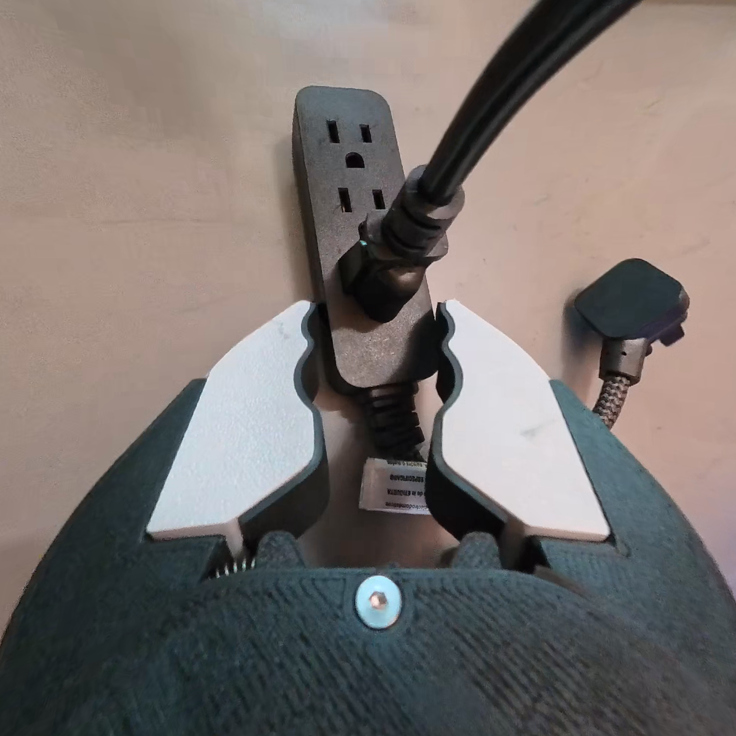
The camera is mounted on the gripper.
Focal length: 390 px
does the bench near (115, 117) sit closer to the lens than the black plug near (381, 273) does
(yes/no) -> no
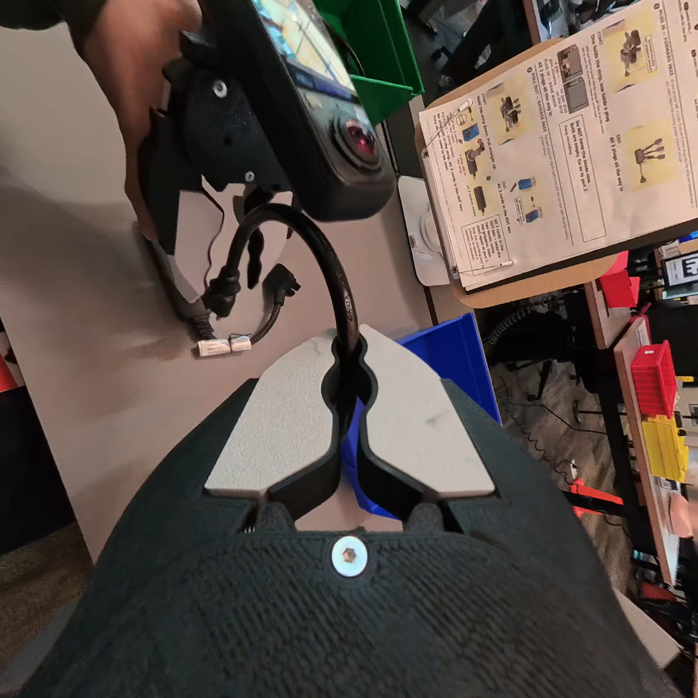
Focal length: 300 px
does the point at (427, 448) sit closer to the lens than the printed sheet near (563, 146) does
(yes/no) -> yes
